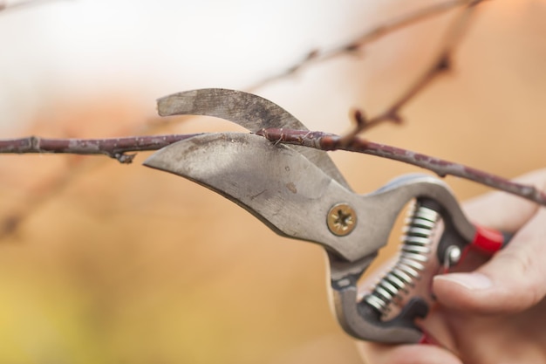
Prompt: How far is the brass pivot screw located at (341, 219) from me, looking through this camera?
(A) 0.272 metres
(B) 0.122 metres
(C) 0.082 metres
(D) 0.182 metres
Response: (A) 0.272 metres

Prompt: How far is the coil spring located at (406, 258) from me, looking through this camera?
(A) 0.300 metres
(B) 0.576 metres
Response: (A) 0.300 metres

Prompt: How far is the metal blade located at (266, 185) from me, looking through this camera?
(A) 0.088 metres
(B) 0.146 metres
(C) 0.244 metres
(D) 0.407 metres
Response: (C) 0.244 metres

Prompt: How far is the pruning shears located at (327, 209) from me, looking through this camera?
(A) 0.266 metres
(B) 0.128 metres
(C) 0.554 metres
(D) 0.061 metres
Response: (A) 0.266 metres

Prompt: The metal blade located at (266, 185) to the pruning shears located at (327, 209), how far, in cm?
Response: 2.8 centimetres

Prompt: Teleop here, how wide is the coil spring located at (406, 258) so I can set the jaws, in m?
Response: 0.009 metres

